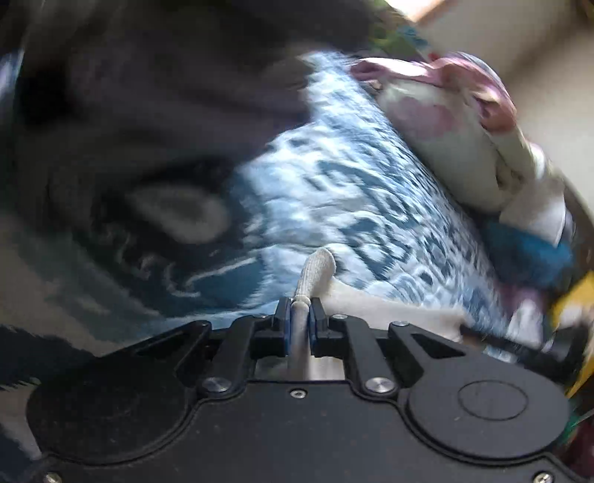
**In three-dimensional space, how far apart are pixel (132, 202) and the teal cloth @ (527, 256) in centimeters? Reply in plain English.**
Roughly 109.1 centimeters in a straight line.

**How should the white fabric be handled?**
Pinch a fold gently and lift it slowly so it doesn't snag or pull on anything around it.

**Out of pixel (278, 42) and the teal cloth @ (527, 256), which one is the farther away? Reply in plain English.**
I think the teal cloth @ (527, 256).

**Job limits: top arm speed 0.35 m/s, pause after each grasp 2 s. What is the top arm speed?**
The top arm speed is 0.35 m/s.

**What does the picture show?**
A black gripper is at a piece of white fabric over a blue and white patterned bedspread, with a bundle of pink and white fabric behind.

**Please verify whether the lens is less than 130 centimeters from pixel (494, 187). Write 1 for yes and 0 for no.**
1

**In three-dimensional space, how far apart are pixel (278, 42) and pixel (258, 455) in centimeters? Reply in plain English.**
Close to 18.0 centimeters.

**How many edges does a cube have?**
Twelve edges

